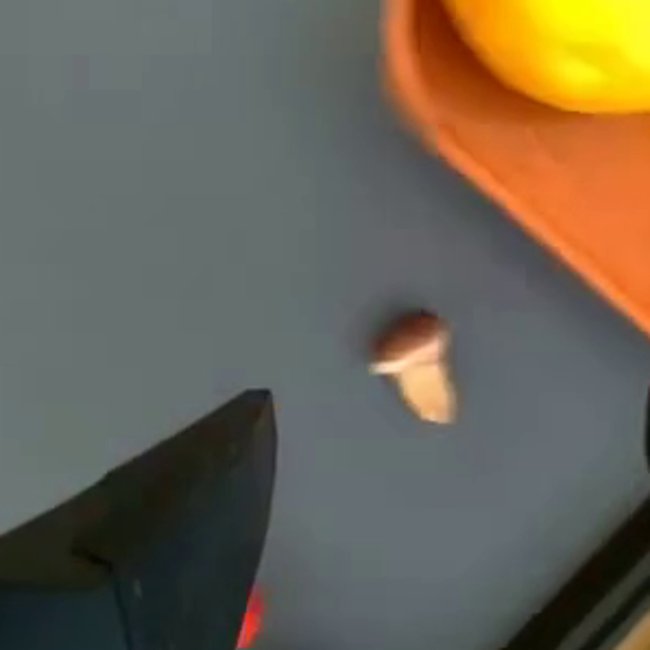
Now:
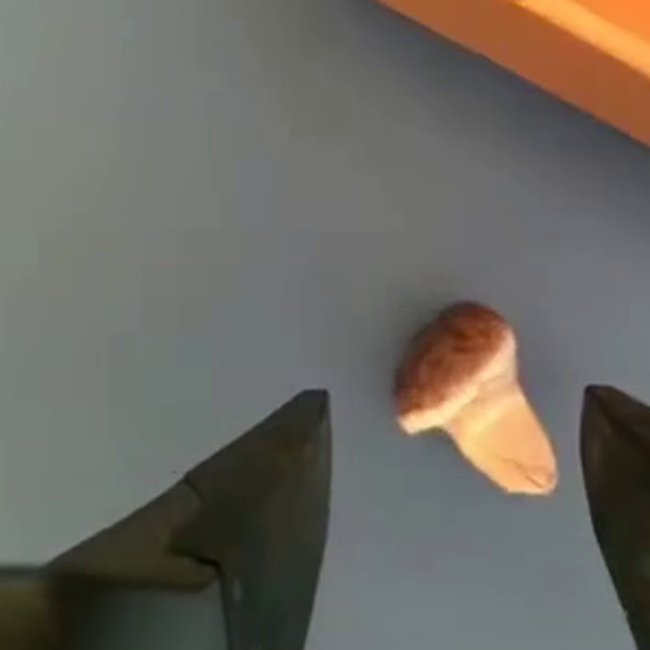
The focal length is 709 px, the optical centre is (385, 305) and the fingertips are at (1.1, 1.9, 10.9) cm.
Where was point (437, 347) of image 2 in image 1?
[400, 331]
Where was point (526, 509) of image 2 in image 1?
[432, 430]
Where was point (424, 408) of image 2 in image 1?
[385, 360]
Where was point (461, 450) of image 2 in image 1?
[400, 389]
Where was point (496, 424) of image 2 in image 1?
[422, 379]
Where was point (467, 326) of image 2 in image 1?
[418, 323]
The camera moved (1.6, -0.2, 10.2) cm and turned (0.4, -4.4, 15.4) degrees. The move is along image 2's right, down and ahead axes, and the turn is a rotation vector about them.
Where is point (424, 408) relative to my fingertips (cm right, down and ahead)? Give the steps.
In image 1: (385, 360)
Lens distortion: small
Corrected for the turn = (385, 360) rotated by (-0.4, 4.4, -15.4) degrees = (454, 356)
Parallax in y = 356 - 408 = -52 px
Pixels from centre = 356 - 305 = 51 px
Depth = (focal length * move down - pixels from centre * move ahead) / parallax = (709 * (-0.2) - 51 * 10.2) / (-52) = (-141.8 - 520.2) / (-52) = -662 / (-52) = 12.7 cm
Right of the camera = (x - centre x) * depth / focal length = (424 - 385) * 12.7 / 709 = 0.7 cm
Down from the camera = (y - centre y) * depth / focal length = (408 - 305) * 12.7 / 709 = 1.8 cm
Offset = (right, down, depth) - fingertips = (0.7, 1.8, 12.7) - (1.1, 1.9, 10.9) = (-0.4, -0.1, 1.8) cm
Would closing now pinch that exact spot? no
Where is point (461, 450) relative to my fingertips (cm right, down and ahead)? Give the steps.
In image 1: (400, 389)
Lens distortion: small
Corrected for the turn = (400, 389) rotated by (-0.4, 4.4, -15.4) degrees = (477, 380)
Parallax in y = 380 - 450 = -70 px
Pixels from centre = 380 - 305 = 75 px
Depth = (focal length * move down - pixels from centre * move ahead) / parallax = (709 * (-0.2) - 75 * 10.2) / (-70) = (-141.8 - 765) / (-70) = -906.8 / (-70) = 13.0 cm
Right of the camera = (x - centre x) * depth / focal length = (461 - 385) * 13.0 / 709 = 1.4 cm
Down from the camera = (y - centre y) * depth / focal length = (450 - 305) * 13.0 / 709 = 2.7 cm
Offset = (right, down, depth) - fingertips = (1.4, 2.7, 13.0) - (1.1, 1.9, 10.9) = (0.3, 0.8, 2.1) cm
Would closing now pinch that exact spot? no
